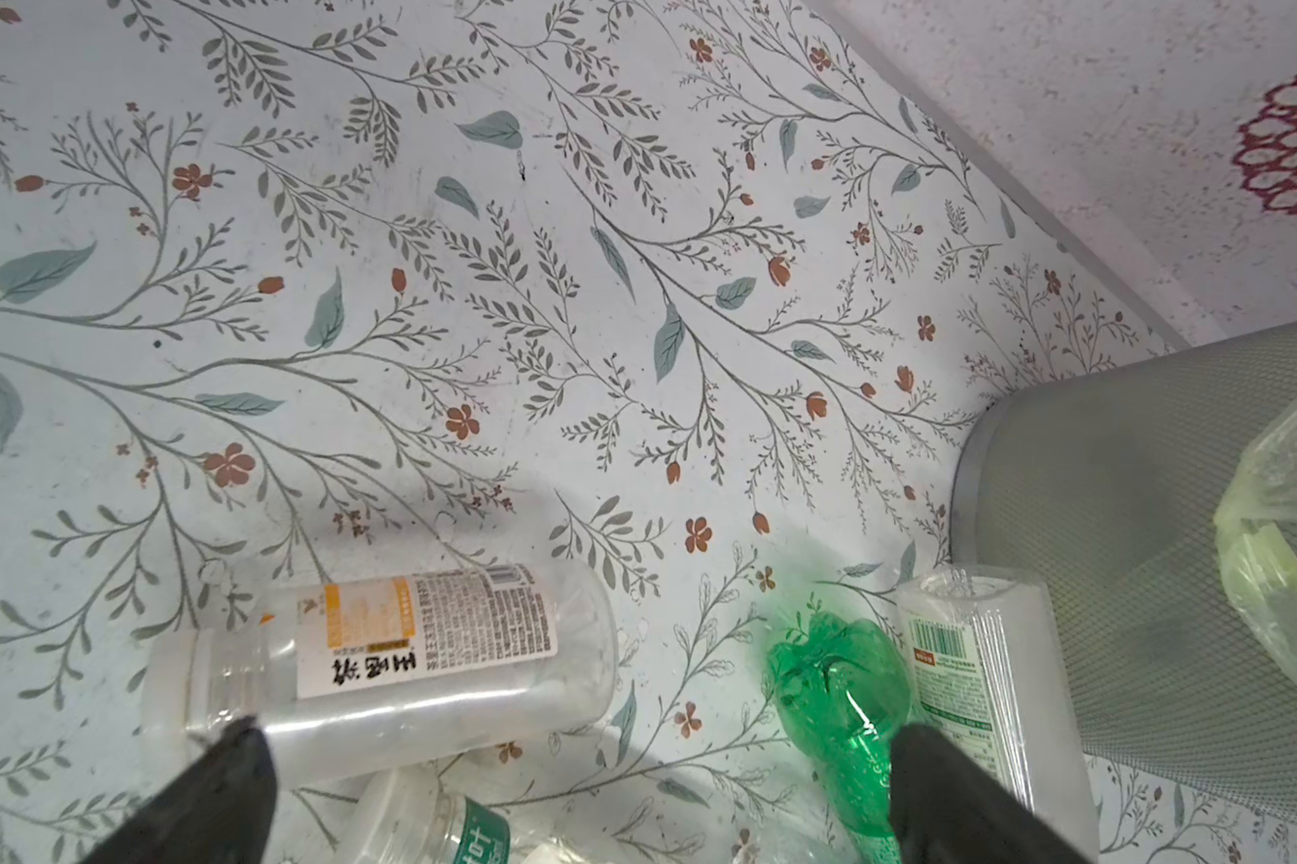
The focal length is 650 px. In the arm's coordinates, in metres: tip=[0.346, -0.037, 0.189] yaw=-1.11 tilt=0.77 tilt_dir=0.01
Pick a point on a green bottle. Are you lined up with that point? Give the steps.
Green bottle: pixel (842, 694)
Going straight down, the gripper lands at: (425, 643)
Offset right in the picture ~ 0.179 m
Offset up in the picture ~ -0.031 m
Picture right, in the arm's axes = (cos(yaw), sin(yaw)) = (cos(-1.11), sin(-1.11)) = (0.445, -0.896)
Picture up, in the arm's axes = (-sin(yaw), cos(yaw)) = (0.896, 0.445)
Move = offset right * picture right + offset up * picture up = 0.179 * (0.445, -0.896) + (-0.031) * (0.896, 0.445) = (0.052, -0.174) m
Goal = tip + move = (0.346, -0.037) + (0.052, -0.174) = (0.398, -0.211) m
Distance to move = sqrt(0.052**2 + (-0.174)**2) = 0.182 m
Lined up (within 0.02 m)? 0.182 >= 0.02, so no
